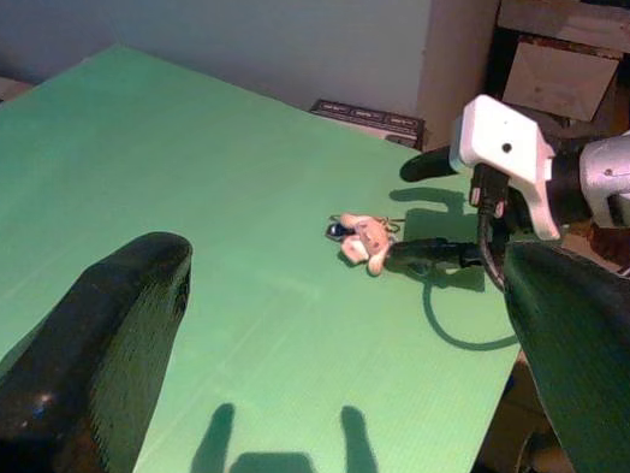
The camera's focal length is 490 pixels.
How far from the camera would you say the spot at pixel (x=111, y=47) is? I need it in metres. ~0.628 m
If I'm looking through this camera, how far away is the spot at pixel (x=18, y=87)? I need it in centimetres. ~75.1 cm
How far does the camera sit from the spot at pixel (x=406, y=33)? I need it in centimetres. ~46.2 cm
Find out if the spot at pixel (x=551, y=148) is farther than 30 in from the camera no
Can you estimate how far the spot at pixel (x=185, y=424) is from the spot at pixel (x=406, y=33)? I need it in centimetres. ~38.7 cm
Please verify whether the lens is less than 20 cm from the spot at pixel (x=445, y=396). no
